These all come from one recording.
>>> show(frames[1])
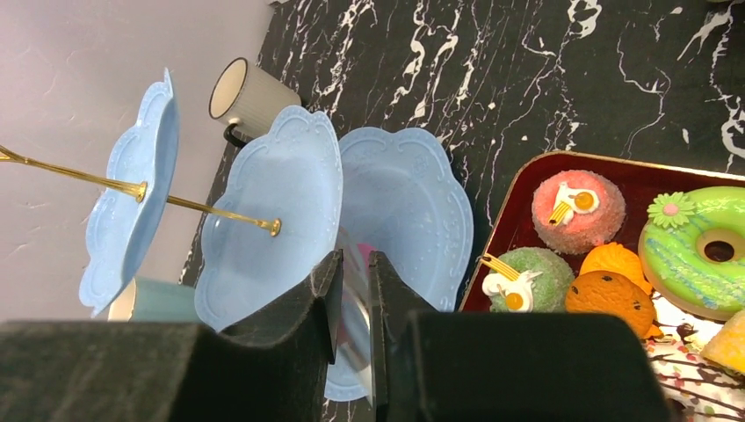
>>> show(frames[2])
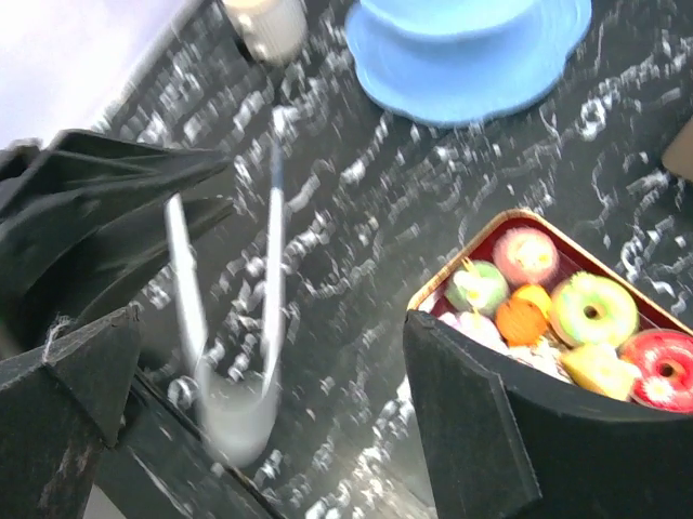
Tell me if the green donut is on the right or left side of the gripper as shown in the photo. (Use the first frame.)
right

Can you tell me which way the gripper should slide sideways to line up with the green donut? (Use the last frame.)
right

